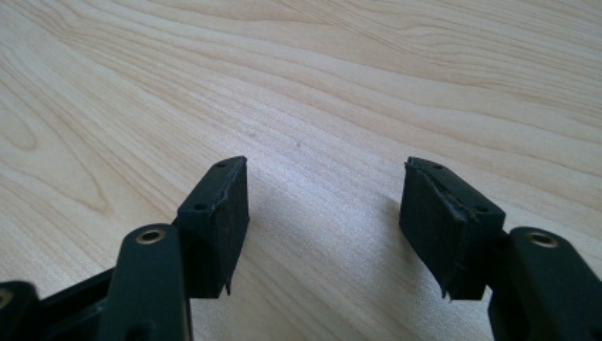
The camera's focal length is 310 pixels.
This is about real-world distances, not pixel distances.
The straight-line distance between the spot at pixel (71, 64) and the spot at pixel (452, 263) is eighteen centimetres.
From the look of it, the spot at pixel (358, 218) is eleven centimetres from the camera.
Looking at the spot at pixel (26, 120) and the spot at pixel (236, 260), the one further back is the spot at pixel (26, 120).
Between the spot at pixel (102, 108) and the spot at pixel (452, 263), the lens is nearest to the spot at pixel (452, 263).
Relative to the camera, the spot at pixel (71, 64) sits at a depth of fifteen centimetres.
